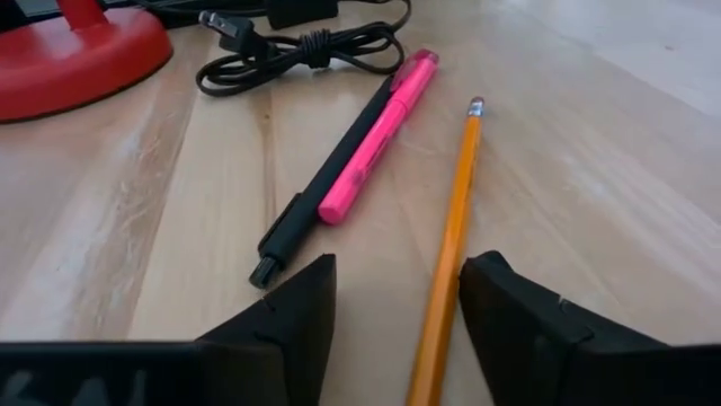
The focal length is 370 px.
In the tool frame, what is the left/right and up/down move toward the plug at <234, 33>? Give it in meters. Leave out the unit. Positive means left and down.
[+0.080, -0.074]
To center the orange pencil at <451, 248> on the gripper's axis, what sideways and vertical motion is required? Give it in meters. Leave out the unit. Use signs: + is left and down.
[-0.017, -0.003]
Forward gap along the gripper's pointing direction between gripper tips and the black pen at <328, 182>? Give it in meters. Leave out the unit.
0.036
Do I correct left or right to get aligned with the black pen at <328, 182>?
left
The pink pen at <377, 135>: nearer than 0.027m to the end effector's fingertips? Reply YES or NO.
NO
